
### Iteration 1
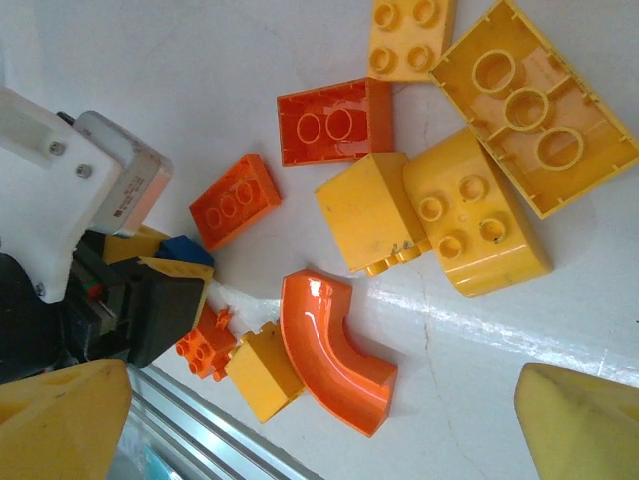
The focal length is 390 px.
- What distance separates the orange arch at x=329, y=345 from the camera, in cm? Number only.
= 19.3

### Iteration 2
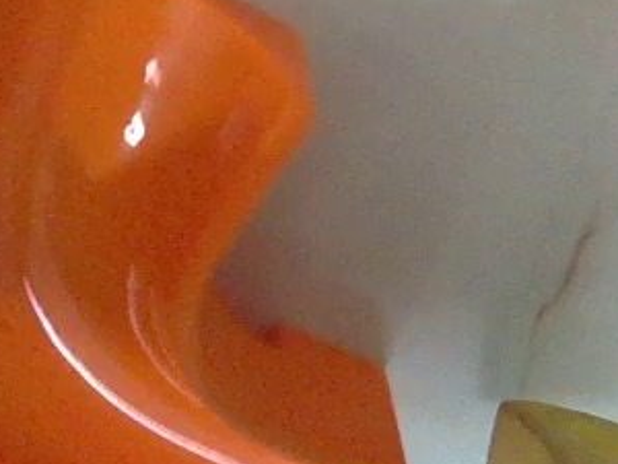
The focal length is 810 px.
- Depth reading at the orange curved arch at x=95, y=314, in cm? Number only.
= 8.4
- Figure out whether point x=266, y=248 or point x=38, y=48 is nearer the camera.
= point x=38, y=48
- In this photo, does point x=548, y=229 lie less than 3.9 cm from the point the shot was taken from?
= nope
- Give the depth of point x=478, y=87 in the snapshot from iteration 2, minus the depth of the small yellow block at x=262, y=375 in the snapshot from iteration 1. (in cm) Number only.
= -12.5
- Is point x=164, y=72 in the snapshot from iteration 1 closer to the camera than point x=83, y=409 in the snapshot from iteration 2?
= nope
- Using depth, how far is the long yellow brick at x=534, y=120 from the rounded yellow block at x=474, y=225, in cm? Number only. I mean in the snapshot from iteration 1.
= 3.9
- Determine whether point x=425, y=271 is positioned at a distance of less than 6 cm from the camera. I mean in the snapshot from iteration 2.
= nope
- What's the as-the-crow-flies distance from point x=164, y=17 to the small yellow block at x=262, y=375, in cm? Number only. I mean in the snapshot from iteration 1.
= 22.8
